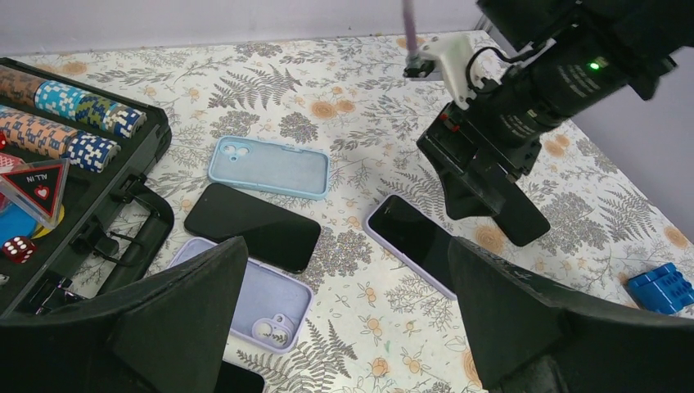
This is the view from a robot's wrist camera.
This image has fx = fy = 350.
<question>Does the lilac case at column 276, row 298 sit on the left-hand side of the gripper in this picture? Answer yes or no.</question>
<answer>yes</answer>
<question>Does the TCP fall short of the lilac case at column 276, row 298 after 200 millimetres along its heading? Answer yes or no.</question>
<answer>no</answer>
